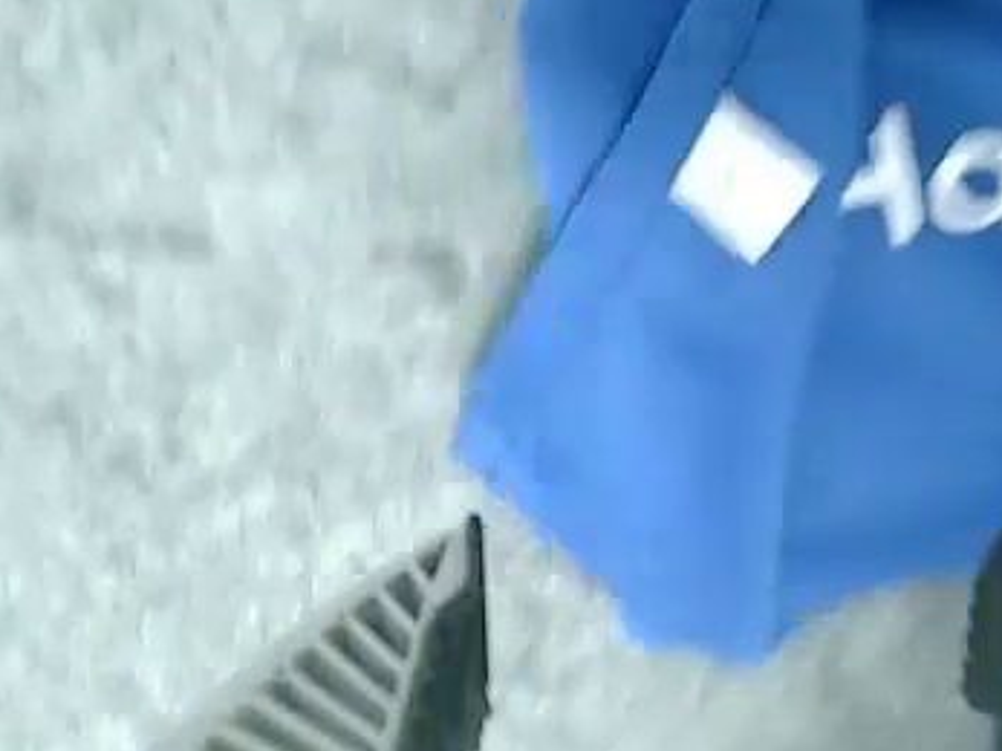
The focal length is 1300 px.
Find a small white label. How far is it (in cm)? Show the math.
Location: (749, 183)
Endpoints: (693, 142), (792, 221)
Size in pixels = sqrt((792 - 693)^2 + (221 - 142)^2) = 127 px
Physical size: about 2.2 cm
Distance from the camera = focal length * physical size / size in pixels = 1300 * 2.2 / 127 = 22.5 cm
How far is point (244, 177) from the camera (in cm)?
23.4
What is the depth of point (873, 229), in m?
0.23
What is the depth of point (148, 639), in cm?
25.3
